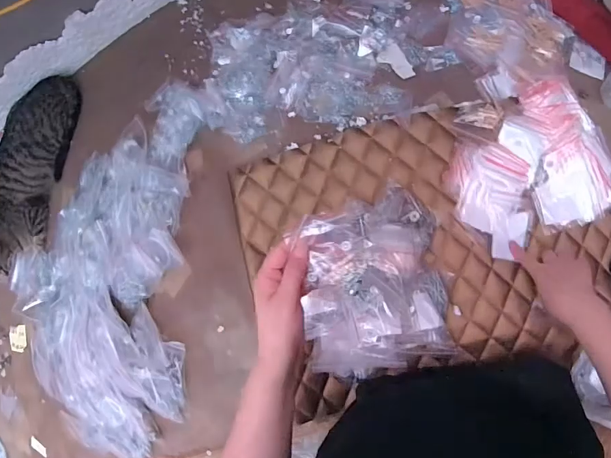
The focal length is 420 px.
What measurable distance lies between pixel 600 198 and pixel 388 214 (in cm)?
32.4

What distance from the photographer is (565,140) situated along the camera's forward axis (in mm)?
526

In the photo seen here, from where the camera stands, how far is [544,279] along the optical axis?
470mm

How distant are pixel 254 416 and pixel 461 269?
1.192 ft

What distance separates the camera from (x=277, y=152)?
0.66m

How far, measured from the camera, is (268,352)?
40.5 cm

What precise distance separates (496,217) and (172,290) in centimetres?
56.4

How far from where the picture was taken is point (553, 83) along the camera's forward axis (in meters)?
0.53

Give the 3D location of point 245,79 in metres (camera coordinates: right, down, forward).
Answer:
(-0.108, -0.252, 0.677)

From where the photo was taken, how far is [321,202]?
647 millimetres

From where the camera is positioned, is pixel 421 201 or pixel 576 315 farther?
pixel 421 201

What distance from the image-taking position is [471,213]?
0.58 meters

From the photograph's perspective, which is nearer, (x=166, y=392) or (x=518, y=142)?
(x=518, y=142)

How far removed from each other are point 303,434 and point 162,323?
33.0cm

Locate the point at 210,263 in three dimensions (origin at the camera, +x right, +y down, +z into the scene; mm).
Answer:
(-164, 55, 711)

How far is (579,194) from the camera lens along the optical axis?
525 mm

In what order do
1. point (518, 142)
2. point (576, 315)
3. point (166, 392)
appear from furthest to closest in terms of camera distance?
point (166, 392)
point (518, 142)
point (576, 315)

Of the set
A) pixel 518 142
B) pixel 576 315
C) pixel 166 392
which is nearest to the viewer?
pixel 576 315

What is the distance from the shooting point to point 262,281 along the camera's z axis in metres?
0.43

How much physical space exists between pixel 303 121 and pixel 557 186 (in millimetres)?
404

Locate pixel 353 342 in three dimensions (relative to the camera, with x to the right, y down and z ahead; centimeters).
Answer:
(6.4, 15.5, 55.7)

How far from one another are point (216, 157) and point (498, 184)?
1.478 feet
